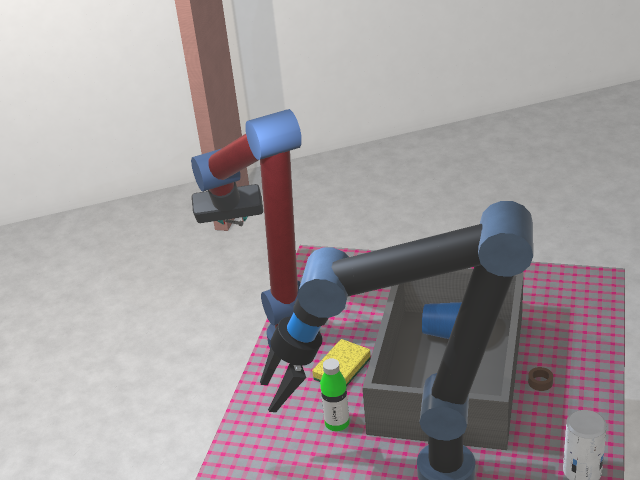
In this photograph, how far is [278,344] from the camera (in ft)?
5.449

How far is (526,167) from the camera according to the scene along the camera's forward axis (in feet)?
13.211

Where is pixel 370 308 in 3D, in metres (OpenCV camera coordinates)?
(0.110, 0.149, 2.200)

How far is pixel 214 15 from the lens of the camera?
11.604 ft

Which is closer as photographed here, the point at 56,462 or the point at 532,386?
the point at 532,386

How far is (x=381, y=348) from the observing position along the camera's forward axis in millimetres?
1915

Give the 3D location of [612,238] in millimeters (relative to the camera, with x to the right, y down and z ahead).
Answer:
(1037, -5, 3586)

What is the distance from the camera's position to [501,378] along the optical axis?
1.982 metres

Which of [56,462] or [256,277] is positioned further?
[256,277]

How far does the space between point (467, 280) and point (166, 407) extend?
1.318 meters

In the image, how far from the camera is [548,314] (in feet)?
6.997

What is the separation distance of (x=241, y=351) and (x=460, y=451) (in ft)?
5.230

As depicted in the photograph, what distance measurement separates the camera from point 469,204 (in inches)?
151.32

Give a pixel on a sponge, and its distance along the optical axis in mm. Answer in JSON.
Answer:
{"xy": [347, 358], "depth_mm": 2034}

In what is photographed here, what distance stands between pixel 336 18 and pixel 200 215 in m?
2.005

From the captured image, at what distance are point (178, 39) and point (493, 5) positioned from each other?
1300mm

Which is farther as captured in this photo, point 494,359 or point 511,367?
point 494,359

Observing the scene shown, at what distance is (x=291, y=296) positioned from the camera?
2029mm
